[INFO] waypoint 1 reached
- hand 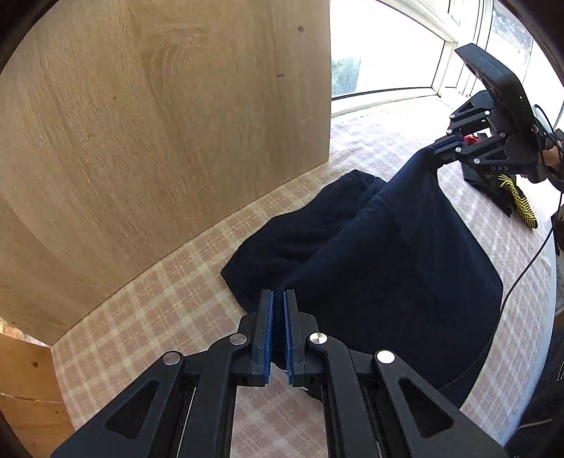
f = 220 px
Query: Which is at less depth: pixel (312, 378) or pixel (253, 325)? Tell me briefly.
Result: Closer: pixel (312, 378)
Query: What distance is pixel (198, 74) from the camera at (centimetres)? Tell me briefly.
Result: About 13.2 cm.
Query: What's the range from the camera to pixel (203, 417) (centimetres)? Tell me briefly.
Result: Maybe 3.9 cm.
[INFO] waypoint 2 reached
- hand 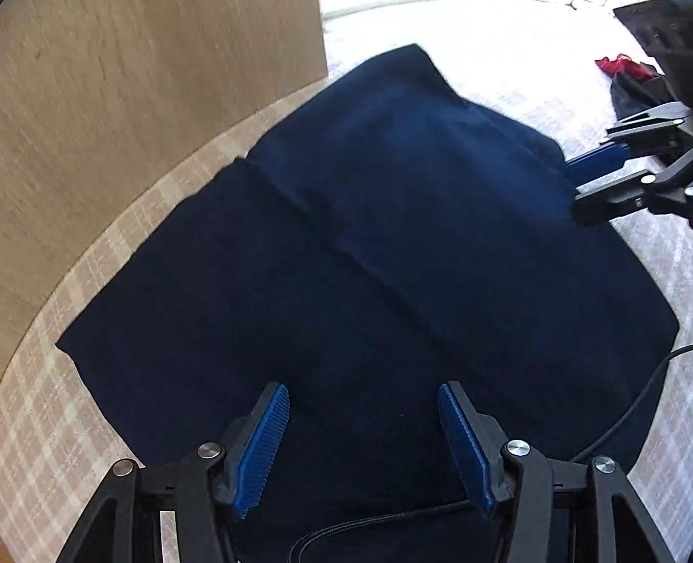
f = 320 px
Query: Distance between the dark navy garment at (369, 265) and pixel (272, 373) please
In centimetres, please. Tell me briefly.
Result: The distance is about 6.6 cm.
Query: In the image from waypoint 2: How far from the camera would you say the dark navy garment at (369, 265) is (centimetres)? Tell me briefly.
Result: The dark navy garment at (369, 265) sits about 14.4 cm away.
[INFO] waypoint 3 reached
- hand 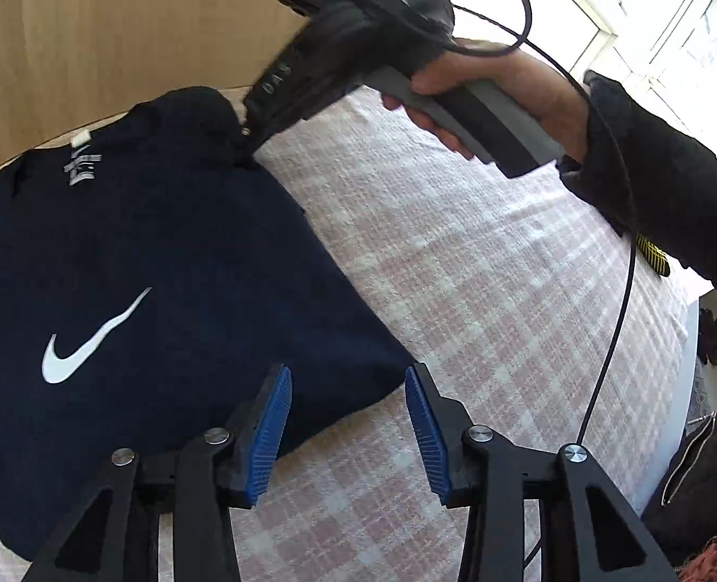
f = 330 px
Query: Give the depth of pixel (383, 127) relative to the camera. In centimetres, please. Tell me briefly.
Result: Around 35.2 cm.
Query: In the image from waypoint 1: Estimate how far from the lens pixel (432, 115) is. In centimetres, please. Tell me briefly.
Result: 49.9 cm.
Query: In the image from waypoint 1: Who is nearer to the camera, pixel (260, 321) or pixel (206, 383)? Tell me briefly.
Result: Pixel (206, 383) is the nearer one.
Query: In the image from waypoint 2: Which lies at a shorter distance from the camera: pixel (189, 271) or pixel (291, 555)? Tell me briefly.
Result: Pixel (291, 555) is in front.
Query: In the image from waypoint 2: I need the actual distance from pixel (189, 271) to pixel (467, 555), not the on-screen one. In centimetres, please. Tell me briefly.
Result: approx 19.8 cm
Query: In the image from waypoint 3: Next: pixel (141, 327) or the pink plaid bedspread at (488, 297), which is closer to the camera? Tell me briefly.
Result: Pixel (141, 327).
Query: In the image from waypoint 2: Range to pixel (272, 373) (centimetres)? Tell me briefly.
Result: 13.2 cm.
